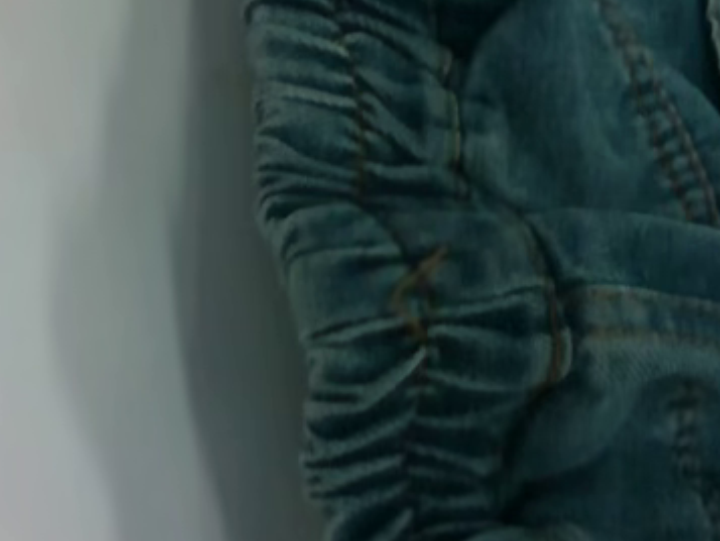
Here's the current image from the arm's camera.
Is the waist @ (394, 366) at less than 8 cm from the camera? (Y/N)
N.
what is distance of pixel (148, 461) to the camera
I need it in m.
0.188 m.
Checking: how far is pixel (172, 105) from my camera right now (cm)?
20.9 cm.
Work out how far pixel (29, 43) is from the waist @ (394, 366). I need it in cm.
7.8 cm.
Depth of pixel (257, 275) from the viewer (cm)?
20.9 cm.
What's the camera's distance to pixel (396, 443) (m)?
0.188 m.
